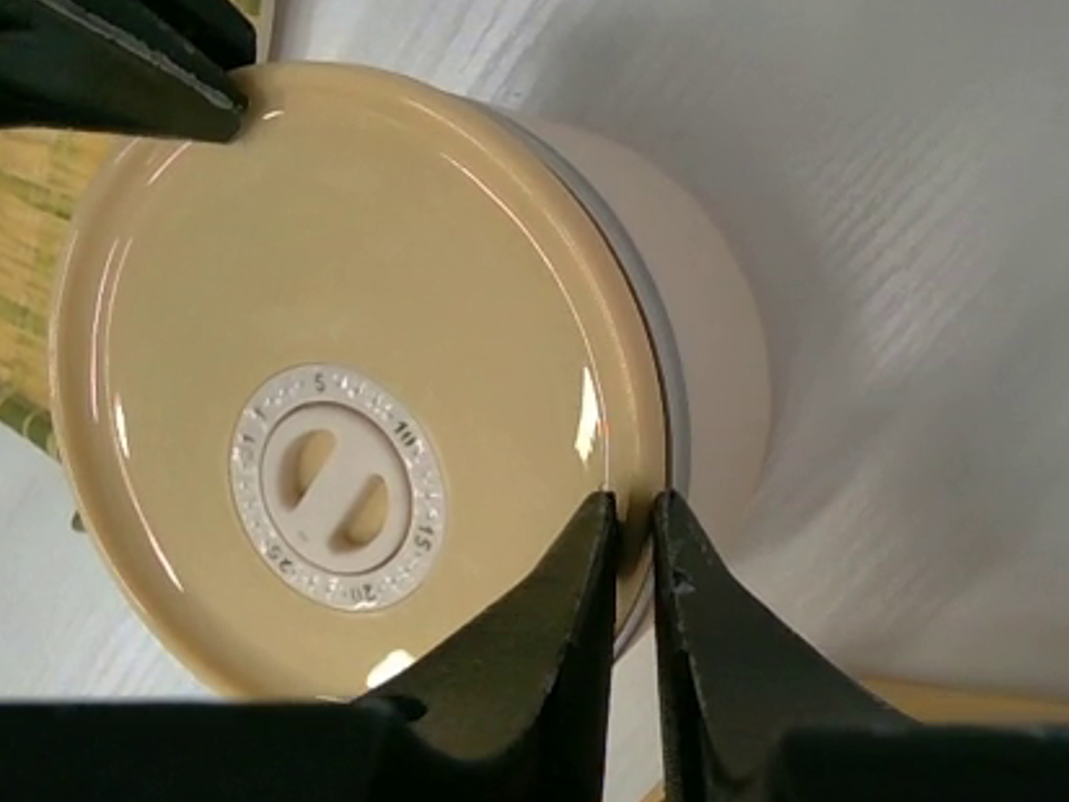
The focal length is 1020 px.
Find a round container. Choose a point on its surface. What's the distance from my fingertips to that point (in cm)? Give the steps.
Where the fingertips would meet: at (631, 511), depth ≈ 14.9 cm
Round container: at (361, 340), depth ≈ 16.2 cm
Ahead = object depth − fingertip depth = 16.2 − 14.9 = 1.3 cm
Right of the fingertips ≈ -4.3 cm
Down from the fingertips ≈ -2.5 cm
Straight-line distance = √(ahead² + right² + down²) = √(1.3² + (-4.3)² + (-2.5)²) = 5.1 cm
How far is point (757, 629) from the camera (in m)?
0.094
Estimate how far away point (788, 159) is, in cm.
20.4
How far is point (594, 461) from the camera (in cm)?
14.8
